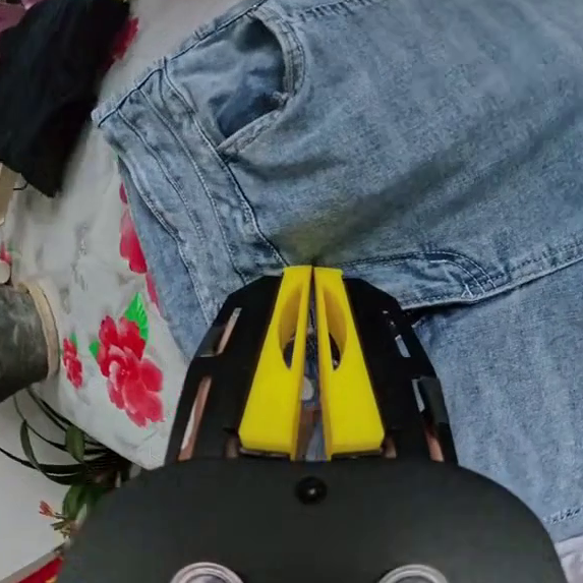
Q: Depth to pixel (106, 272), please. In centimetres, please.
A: Somewhere near 28.1 centimetres.
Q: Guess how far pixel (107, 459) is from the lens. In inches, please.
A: That's 25.2 inches.
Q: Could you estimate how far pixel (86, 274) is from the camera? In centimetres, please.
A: Somewhere near 30.2 centimetres.
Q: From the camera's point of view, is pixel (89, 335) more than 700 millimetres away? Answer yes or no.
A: No
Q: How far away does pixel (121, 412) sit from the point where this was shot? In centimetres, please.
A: 30.7 centimetres.
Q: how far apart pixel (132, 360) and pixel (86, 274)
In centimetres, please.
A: About 12.4 centimetres apart.
